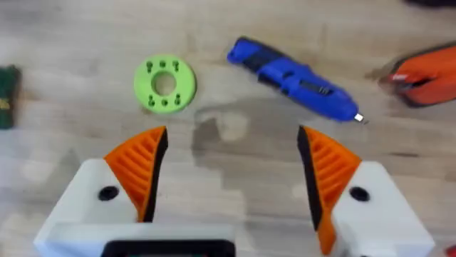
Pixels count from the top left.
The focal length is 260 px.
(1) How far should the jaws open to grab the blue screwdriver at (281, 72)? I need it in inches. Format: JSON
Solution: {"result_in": 2.0}
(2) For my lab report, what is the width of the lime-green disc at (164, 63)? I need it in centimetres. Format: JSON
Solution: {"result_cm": 9.0}
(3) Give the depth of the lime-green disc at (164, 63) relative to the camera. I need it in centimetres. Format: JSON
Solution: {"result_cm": 38.9}
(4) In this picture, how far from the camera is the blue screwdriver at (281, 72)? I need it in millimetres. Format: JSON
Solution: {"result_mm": 367}
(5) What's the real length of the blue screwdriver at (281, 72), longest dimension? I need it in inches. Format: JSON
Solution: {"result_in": 8.8}
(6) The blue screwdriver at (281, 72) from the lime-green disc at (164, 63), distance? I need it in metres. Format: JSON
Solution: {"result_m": 0.172}
